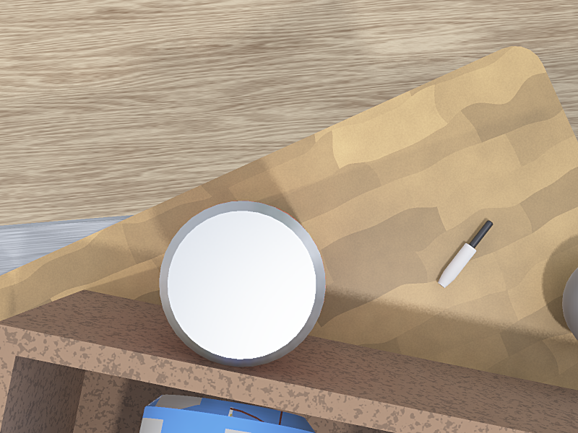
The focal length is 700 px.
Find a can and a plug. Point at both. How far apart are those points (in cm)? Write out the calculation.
Can: pixel (242, 283), depth: about 27.2 cm
Plug: pixel (463, 257), depth: about 38.7 cm
Gap in the image plane: about 11.5 cm
Depth gap = 38.7 - 27.2 = 11.5 cm
Distance = sqrt(gap in the image plane^2 + depth gap^2) = sqrt(11.5^2 + 11.5^2) = 16.3 cm
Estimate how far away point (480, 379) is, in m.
0.365
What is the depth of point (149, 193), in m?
1.069
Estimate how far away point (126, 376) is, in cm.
27.4
